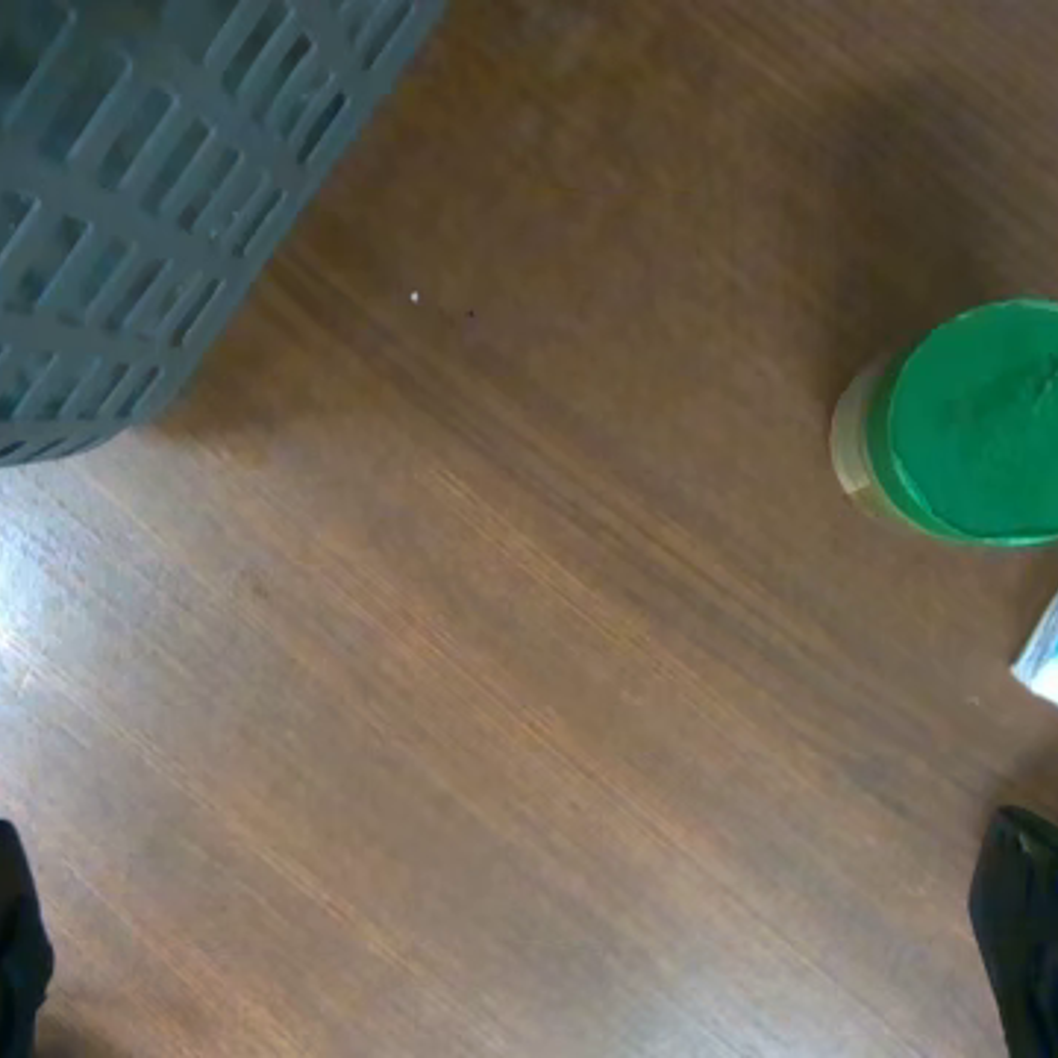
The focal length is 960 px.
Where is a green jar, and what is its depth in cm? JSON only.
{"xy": [988, 439], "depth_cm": 25.3}
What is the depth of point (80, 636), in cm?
38.5
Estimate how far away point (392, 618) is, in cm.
36.6
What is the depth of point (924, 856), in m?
0.341
